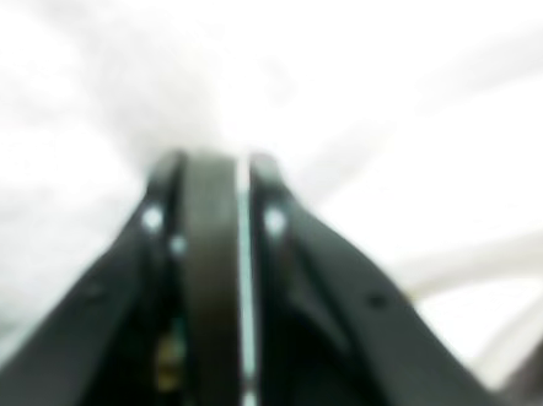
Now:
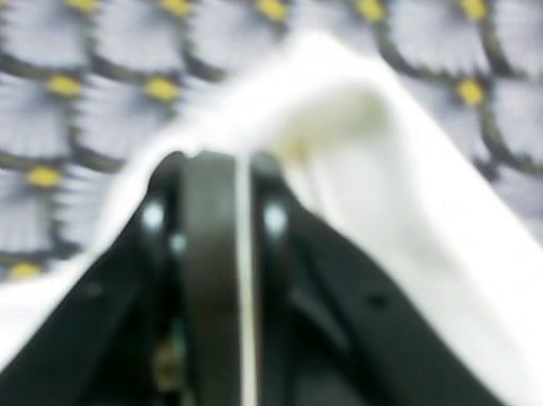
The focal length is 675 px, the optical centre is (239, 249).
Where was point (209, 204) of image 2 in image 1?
moved
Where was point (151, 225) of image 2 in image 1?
on the gripper
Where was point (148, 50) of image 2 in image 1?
out of view
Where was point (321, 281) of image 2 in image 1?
on the gripper
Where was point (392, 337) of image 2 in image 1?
on the gripper
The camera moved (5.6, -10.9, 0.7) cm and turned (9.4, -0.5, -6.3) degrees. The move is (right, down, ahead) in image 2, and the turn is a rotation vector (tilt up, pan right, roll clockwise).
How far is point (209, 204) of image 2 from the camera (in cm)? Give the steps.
Same point in image 1: it moved, so can't triangulate
Depth ≈ 9.7 cm
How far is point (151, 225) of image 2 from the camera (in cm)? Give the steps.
Same point in image 1: it moves with the camera, so can't triangulate
Depth ≈ 9.7 cm
